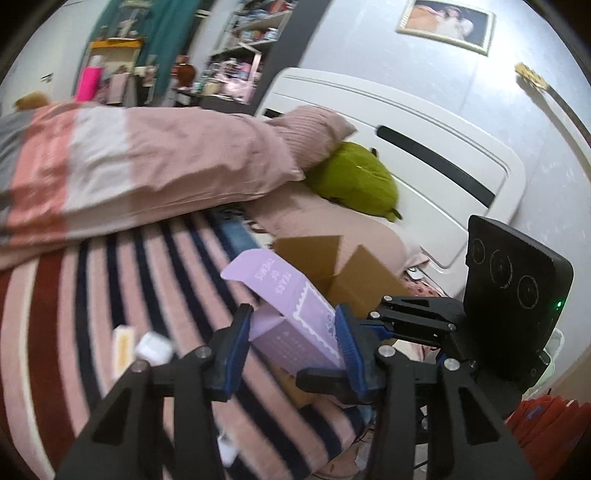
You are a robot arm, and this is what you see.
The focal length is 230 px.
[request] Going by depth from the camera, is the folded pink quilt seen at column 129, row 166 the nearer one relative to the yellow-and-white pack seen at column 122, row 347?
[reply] no
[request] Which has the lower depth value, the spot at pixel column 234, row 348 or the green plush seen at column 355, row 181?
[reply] the spot at pixel column 234, row 348
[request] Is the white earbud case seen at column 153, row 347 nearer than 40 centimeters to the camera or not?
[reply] yes
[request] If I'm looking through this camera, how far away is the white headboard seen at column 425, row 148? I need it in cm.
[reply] roughly 65.8 centimeters
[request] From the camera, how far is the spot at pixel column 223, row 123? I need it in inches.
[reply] roughly 19.9 inches
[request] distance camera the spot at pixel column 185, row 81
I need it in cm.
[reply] roughly 150.0 centimeters
